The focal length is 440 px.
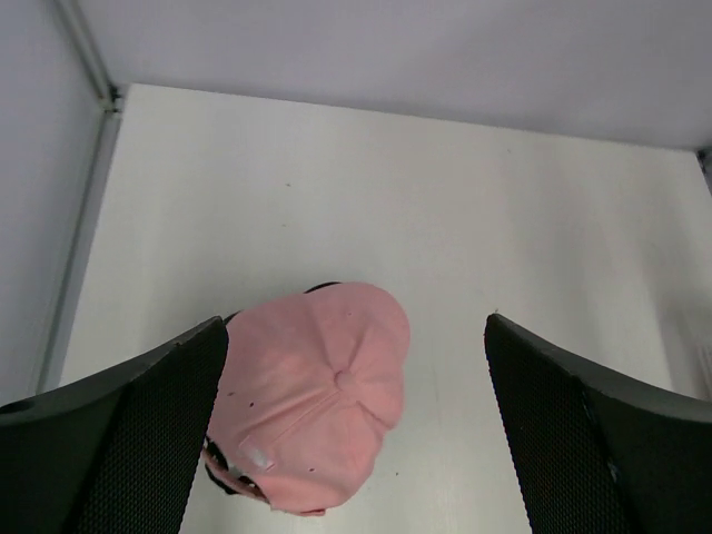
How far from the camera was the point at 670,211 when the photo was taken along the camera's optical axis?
0.812m

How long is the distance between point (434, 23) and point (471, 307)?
0.410 metres

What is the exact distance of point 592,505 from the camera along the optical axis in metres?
0.081

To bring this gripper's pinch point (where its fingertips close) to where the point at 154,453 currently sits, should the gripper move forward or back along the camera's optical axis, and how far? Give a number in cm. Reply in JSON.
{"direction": "back", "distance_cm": 5.3}

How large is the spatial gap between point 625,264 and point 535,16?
430mm

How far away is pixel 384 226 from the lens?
68.1 centimetres

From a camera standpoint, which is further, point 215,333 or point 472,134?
point 472,134

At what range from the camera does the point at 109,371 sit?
0.311ft

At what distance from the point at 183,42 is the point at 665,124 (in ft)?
2.841

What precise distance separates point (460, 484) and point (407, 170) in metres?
0.478

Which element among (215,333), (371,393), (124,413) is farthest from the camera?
(371,393)

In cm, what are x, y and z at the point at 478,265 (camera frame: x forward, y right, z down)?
(68.6, 19.2, 0.0)

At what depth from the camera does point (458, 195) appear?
2.400ft

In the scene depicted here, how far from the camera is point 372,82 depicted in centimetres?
71.3

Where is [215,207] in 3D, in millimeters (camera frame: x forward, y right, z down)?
(638, -208, -85)

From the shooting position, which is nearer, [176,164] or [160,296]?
[160,296]

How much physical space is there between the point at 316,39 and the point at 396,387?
51.9 cm

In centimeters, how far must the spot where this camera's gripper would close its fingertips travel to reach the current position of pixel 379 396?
20.6

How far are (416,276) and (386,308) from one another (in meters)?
0.182

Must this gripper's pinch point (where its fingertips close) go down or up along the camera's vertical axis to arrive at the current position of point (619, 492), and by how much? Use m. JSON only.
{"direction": "down", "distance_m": 0.021}

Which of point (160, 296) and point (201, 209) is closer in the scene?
point (160, 296)

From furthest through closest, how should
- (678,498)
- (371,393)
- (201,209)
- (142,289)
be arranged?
1. (201,209)
2. (142,289)
3. (371,393)
4. (678,498)

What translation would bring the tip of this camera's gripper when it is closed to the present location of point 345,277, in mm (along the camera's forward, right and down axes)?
(485, -15, 0)

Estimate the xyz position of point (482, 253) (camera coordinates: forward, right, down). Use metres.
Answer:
(0.696, 0.200, -0.020)

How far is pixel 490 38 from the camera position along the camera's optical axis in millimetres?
637

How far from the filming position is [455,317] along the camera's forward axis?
643mm

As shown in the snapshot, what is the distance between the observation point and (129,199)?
2.026 ft
